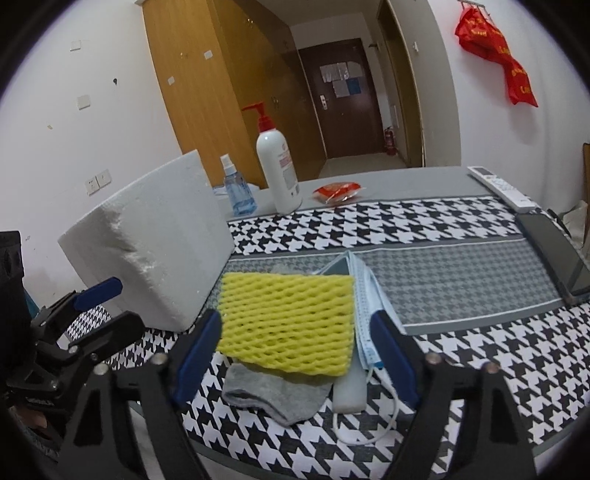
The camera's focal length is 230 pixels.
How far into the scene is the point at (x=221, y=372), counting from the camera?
around 0.170 m

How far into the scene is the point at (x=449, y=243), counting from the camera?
around 0.220 m

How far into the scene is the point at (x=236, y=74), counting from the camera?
around 1.119 m

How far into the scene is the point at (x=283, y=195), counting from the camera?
around 0.369 m

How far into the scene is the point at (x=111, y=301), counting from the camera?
around 0.214 m

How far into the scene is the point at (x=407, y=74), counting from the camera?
around 1.655 m

